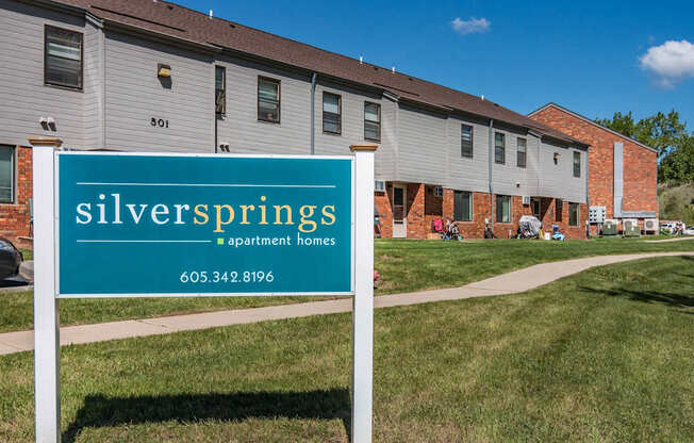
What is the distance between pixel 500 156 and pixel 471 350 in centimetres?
2441

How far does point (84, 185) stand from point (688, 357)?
18.6 ft

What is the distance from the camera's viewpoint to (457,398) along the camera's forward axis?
14.9 ft

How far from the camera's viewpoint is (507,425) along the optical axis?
3.99 meters

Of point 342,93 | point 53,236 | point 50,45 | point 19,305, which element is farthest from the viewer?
point 342,93

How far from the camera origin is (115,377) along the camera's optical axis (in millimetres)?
5043

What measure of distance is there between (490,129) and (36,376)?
87.5 feet

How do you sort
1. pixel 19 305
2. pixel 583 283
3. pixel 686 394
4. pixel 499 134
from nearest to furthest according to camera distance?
pixel 686 394, pixel 19 305, pixel 583 283, pixel 499 134

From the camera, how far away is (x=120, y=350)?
5918 mm

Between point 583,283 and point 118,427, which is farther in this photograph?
point 583,283

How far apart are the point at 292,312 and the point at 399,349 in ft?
8.72

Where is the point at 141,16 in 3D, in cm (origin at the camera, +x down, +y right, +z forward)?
(-594, -597, 1716)

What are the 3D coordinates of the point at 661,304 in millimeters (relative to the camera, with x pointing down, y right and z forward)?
(1321, 5037, 9477)

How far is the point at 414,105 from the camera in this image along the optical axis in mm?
24000

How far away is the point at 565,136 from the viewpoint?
34719mm

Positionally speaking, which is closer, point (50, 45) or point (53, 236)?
point (53, 236)

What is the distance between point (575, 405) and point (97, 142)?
14055 millimetres

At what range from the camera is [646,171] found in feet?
135

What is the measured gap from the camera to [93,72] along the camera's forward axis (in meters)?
15.4

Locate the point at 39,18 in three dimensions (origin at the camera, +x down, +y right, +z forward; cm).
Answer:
(-504, -763, 1471)

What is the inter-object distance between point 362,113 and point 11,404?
18.9 meters

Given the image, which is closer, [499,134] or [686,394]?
[686,394]

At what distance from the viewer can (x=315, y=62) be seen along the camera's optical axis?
72.0 ft
